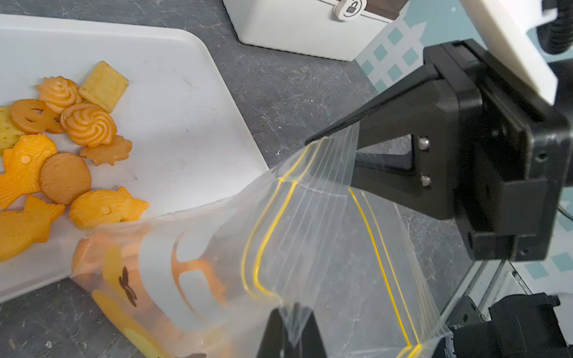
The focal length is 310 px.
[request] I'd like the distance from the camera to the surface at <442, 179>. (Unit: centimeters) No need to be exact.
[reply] 15 centimeters
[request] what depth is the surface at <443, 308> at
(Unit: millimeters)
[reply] 490 millimeters
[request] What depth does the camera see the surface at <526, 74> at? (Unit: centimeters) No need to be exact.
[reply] 12 centimeters
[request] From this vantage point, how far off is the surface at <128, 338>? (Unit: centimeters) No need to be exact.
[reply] 26 centimeters
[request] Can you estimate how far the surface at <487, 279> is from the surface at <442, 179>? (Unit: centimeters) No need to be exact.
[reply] 54 centimeters
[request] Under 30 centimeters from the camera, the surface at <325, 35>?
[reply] nope
